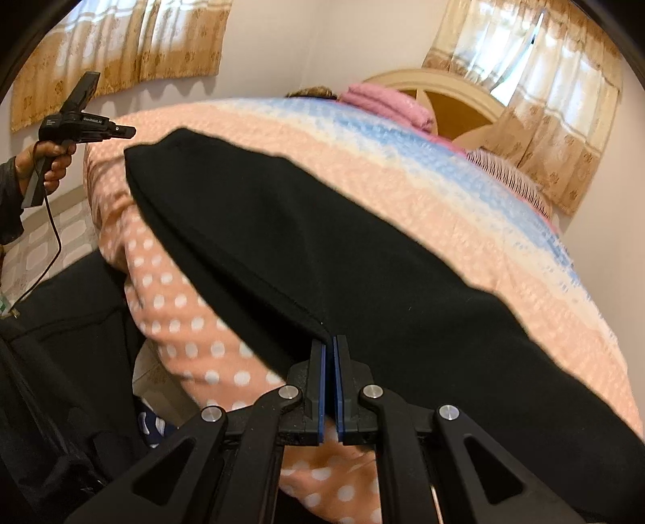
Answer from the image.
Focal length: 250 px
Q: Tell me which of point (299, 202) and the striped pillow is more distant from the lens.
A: The striped pillow
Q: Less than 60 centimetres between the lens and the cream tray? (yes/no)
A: No cream tray in this image
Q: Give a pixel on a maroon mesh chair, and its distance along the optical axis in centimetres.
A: Not in frame
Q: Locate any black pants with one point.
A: (323, 242)
